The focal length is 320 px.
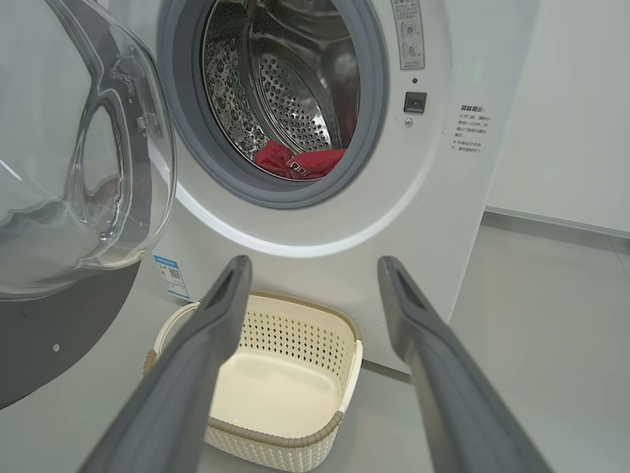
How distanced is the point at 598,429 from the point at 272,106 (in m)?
0.832

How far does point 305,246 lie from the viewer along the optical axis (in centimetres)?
48.9

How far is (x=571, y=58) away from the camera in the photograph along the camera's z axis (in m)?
0.683

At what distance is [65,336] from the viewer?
0.286 meters

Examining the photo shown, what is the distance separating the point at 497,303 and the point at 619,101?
509 millimetres

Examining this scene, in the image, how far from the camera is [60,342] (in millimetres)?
280

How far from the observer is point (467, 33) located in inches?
10.85

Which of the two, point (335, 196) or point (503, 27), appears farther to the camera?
point (335, 196)

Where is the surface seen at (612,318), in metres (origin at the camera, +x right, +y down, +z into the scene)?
(0.619, 0.172, 0.676)

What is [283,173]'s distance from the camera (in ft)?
1.788

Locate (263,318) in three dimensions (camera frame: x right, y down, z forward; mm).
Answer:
(-90, 143, 558)

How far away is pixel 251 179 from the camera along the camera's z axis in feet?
1.630

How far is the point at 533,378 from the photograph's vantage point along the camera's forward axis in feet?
1.851

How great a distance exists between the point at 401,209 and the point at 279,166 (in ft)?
0.790

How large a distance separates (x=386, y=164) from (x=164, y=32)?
0.322m

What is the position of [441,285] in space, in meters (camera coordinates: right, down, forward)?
(0.161, 0.062, 0.420)

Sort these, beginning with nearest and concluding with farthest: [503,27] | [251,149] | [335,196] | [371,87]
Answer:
[503,27], [371,87], [335,196], [251,149]

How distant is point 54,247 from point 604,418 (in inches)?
29.81

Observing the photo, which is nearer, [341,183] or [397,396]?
[341,183]

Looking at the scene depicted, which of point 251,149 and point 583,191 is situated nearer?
point 251,149

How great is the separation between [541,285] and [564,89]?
44.3cm

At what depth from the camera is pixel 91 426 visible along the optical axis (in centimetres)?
47.6

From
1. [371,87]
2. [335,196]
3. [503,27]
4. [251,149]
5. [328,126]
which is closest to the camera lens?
[503,27]
